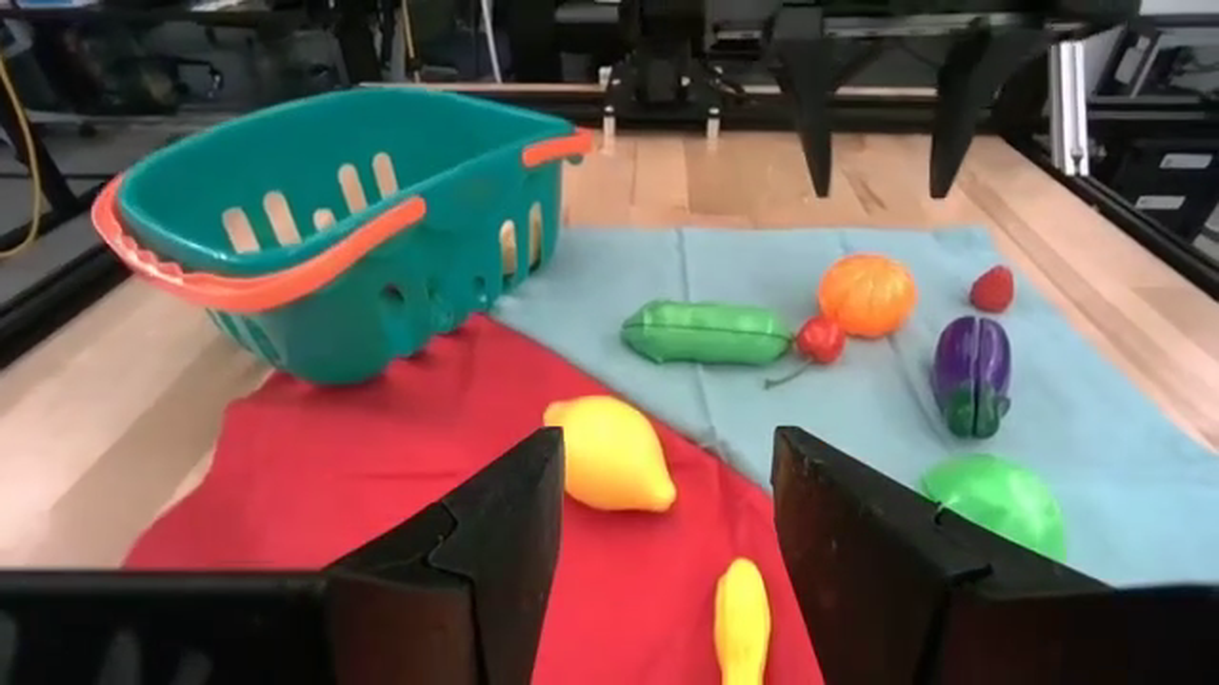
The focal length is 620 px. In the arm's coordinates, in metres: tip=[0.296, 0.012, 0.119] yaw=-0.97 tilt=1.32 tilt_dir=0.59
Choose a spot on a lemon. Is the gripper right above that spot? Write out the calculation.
Lemon: at (610, 453)
Spot straight below the gripper: below the picture
Gap right in the picture ≈ -0.011 m
Gap up in the picture ≈ 0.094 m
Picture right, in the arm's axes = (cos(yaw), sin(yaw)) = (cos(-0.97), sin(-0.97)) = (0.565, -0.825)
Picture up, in the arm's axes = (-sin(yaw), cos(yaw)) = (0.825, 0.565)
Move = gap right × picture right + gap up × picture up = -0.011 × (0.565, -0.825) + 0.094 × (0.825, 0.565) = (0.071, 0.062) m
New position = tip + move = (0.296, 0.012) + (0.071, 0.062) = (0.367, 0.074) m
Length of the move = √(0.071² + 0.062²) = 0.094 m
Lined up (within 0.02 m)? 0.094 ≥ 0.02, so no
